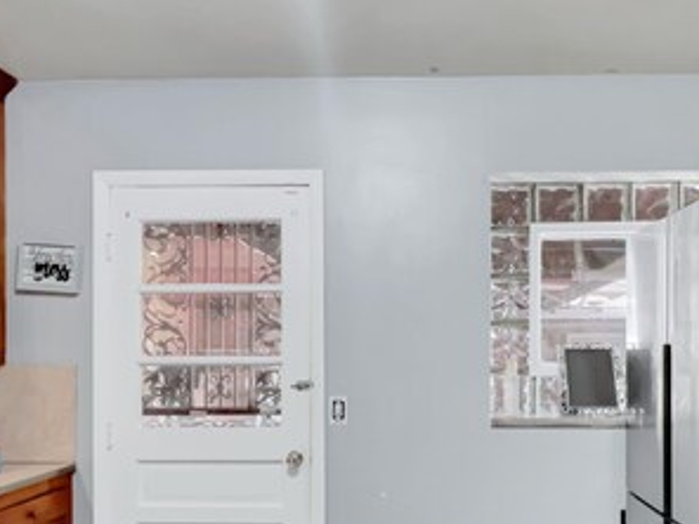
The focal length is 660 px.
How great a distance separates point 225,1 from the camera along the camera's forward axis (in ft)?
7.66

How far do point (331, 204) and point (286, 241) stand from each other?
0.24m

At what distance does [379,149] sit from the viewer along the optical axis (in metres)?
2.82

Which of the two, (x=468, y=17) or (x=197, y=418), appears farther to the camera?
(x=197, y=418)

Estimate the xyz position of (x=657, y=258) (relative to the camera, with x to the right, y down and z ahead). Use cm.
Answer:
(106, -1, 218)

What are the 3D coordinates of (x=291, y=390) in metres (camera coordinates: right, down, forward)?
(-0.22, 0.54, 2.72)

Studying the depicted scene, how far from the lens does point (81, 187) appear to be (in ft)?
9.73

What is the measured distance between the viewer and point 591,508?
2.47 m

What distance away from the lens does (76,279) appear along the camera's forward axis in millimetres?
2906

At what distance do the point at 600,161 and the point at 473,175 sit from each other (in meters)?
0.52

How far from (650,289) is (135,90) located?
221 centimetres

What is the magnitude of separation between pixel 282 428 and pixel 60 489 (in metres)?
0.91

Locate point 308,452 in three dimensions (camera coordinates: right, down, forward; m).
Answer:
(-0.16, 0.79, 2.67)

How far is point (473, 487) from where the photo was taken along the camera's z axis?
2556 millimetres

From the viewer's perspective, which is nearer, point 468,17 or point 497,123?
point 468,17

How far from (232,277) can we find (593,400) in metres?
1.57

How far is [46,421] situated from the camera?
9.33ft

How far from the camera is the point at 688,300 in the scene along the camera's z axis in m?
1.93

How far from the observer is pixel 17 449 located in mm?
2848

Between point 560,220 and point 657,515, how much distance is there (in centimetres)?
122
